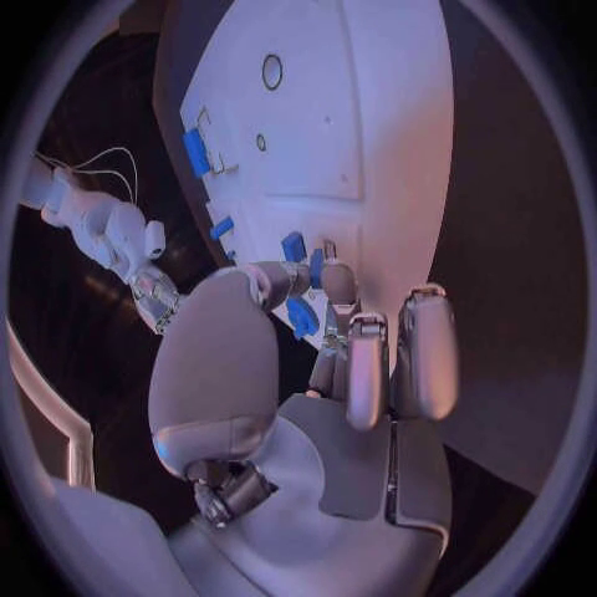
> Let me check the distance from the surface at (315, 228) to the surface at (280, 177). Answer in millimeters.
47
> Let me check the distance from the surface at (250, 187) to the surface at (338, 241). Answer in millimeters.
119
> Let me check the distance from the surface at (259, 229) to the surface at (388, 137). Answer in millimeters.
177
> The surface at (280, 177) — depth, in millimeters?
130
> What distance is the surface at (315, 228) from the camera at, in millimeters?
139
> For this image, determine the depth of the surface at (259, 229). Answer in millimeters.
211
